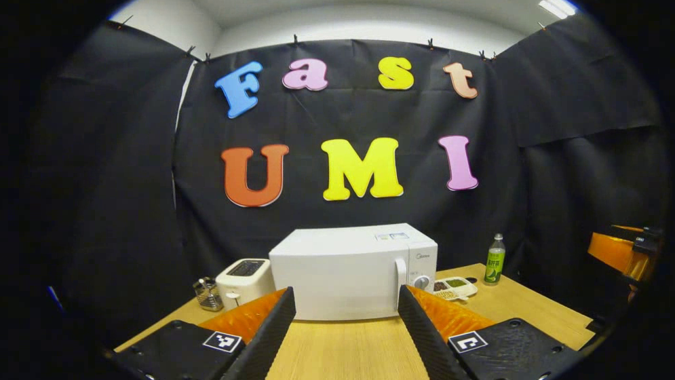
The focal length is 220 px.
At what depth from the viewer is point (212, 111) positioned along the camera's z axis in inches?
36.49

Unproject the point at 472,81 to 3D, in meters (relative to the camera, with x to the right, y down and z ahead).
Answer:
(0.792, -0.755, 0.963)

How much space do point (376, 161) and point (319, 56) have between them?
2.429 feet

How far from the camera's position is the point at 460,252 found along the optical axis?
92.6cm

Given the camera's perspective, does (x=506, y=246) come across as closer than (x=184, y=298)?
No

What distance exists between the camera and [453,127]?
37.73 inches

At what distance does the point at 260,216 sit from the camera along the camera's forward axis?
916 mm

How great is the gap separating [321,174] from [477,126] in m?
0.87

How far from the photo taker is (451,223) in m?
0.93

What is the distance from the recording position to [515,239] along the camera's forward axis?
35.62 inches

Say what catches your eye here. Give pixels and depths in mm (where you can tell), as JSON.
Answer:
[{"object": "green bottle", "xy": [496, 258], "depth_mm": 566}, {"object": "white microwave oven", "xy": [353, 272], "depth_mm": 488}, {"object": "control knob", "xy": [422, 281], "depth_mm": 479}, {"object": "white toaster", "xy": [245, 281], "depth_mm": 482}, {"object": "small wire holder", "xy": [208, 293]}, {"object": "wooden table", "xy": [341, 362]}]

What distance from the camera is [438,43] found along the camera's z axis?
3.237ft

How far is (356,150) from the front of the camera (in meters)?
0.97

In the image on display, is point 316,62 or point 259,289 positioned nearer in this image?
point 259,289

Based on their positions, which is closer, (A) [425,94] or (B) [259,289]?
(B) [259,289]

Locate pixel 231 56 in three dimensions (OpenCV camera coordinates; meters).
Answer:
(-0.652, -0.908, 0.948)

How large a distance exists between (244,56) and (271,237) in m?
1.15

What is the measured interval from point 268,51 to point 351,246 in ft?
4.04
